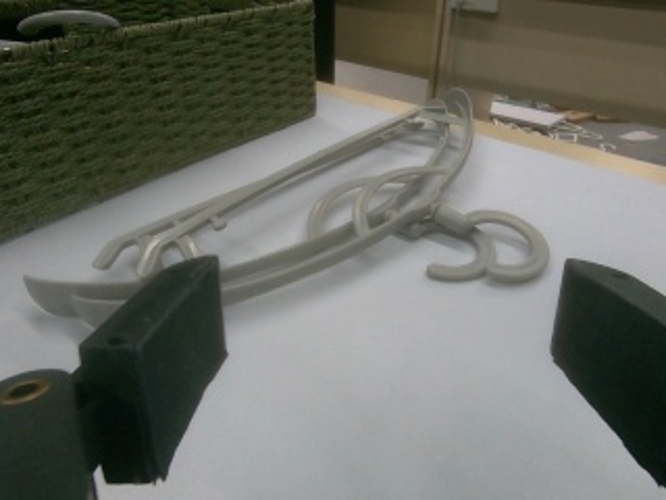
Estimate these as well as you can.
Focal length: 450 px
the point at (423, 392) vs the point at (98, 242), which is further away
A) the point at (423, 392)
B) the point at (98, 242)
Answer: B) the point at (98, 242)
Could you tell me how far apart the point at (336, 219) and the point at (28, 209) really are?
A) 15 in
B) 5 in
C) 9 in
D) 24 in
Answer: C) 9 in
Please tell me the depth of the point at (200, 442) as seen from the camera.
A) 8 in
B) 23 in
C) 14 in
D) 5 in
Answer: A) 8 in
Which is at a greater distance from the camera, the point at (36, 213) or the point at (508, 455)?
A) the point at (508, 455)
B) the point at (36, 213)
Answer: B) the point at (36, 213)
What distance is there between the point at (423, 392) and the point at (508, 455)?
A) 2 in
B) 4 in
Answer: A) 2 in
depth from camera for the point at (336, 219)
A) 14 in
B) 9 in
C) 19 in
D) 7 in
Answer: A) 14 in
